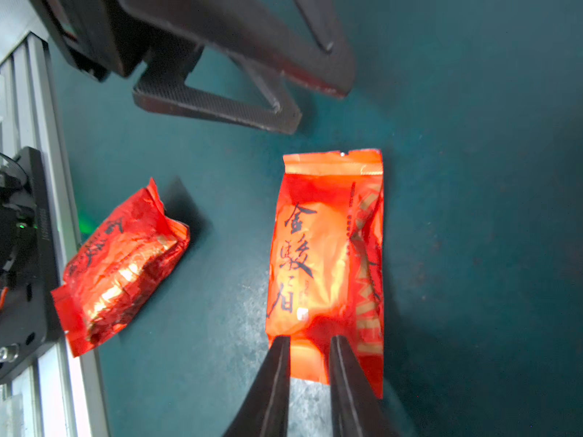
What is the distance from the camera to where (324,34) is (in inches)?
3.34

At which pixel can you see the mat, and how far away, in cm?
[514, 189], 11.2 cm

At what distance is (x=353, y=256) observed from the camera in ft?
0.320

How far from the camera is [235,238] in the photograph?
0.162 m

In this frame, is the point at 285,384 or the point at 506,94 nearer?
the point at 285,384

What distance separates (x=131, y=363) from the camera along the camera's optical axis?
16.9cm

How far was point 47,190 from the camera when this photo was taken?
24.9cm

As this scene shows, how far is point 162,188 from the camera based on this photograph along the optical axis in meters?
0.199

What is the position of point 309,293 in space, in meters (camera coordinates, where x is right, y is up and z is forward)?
(0.008, -0.027, 0.095)

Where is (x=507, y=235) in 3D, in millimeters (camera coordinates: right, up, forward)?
(100, -7, 109)

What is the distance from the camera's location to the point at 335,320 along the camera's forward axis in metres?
0.092

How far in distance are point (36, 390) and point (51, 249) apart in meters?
0.100

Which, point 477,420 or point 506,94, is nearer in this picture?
point 477,420

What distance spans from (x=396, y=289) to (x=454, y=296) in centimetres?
2.5

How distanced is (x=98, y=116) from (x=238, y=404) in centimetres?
28.6

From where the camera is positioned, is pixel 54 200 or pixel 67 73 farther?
pixel 67 73

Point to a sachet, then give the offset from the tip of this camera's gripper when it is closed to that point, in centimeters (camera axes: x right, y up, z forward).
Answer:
(325, 246), offset (0.9, 3.8, 0.3)

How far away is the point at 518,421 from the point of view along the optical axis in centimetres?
9.4

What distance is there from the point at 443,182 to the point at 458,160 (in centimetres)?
1.3
